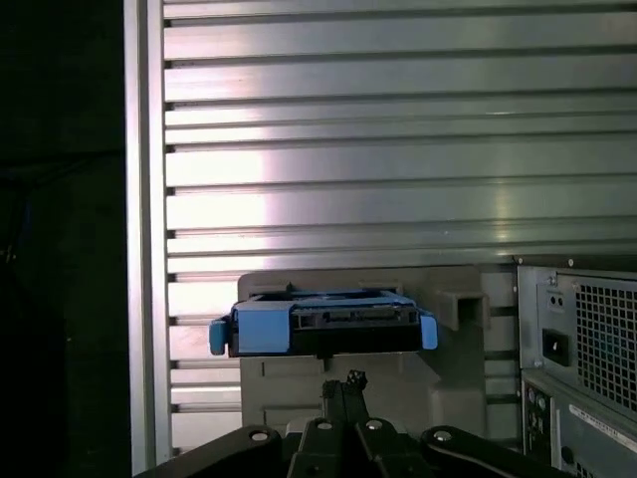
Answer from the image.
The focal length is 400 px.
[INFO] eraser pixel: not in frame
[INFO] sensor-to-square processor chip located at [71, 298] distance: not found
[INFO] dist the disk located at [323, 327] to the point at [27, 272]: 1.289m
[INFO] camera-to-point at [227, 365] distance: 0.357m
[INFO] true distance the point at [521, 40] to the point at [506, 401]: 0.332m
